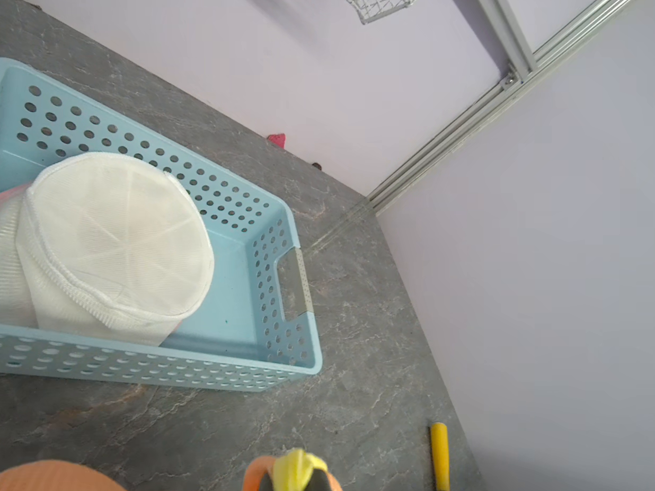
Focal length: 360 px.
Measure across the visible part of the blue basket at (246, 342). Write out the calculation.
Physical size ≈ 22.2 cm
Edges: (79, 378), (182, 146)
Apparent size = √((182 - 79)² + (378 - 146)²) = 254 px
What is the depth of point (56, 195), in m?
0.284
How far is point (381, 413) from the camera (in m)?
0.521
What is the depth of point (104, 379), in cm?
28.3
